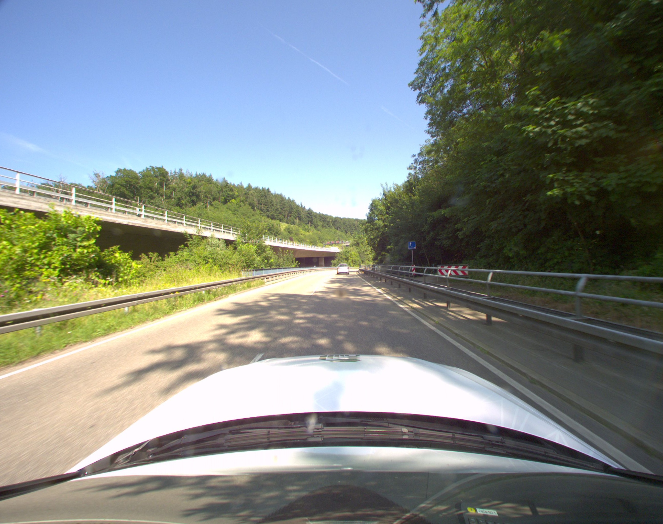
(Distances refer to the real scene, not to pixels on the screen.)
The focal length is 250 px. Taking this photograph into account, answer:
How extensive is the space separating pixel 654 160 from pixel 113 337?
11.4 metres

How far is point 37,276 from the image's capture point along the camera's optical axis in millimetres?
8033

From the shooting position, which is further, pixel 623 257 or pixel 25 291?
pixel 623 257

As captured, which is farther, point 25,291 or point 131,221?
point 131,221

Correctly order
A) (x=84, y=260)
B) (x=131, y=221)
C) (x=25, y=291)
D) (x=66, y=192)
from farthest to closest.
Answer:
(x=131, y=221) → (x=66, y=192) → (x=84, y=260) → (x=25, y=291)

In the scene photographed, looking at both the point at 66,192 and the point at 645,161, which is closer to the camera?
the point at 645,161

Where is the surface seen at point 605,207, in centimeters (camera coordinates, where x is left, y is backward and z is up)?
(-689, -634, 134)

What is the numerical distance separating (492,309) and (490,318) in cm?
85

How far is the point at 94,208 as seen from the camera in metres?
16.6

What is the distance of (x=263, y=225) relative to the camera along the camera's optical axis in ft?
91.0

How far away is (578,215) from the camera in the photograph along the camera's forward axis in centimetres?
668

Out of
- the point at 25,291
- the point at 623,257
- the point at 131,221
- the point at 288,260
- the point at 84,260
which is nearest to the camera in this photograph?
the point at 25,291

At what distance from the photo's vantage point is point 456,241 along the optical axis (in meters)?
18.5

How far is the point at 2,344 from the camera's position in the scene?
153 inches

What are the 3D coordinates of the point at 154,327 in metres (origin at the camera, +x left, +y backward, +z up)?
(4.41, -6.01, -1.61)

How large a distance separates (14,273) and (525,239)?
17.6 metres

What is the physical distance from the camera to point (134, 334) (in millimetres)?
5444

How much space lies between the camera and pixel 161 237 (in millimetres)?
25539

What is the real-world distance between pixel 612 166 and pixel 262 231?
2731 centimetres

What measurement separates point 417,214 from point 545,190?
18.7 metres

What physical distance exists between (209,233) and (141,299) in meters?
19.6

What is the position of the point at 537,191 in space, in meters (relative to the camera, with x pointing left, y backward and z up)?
(-5.66, -6.96, 1.90)

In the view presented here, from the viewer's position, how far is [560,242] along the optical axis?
26.5 feet
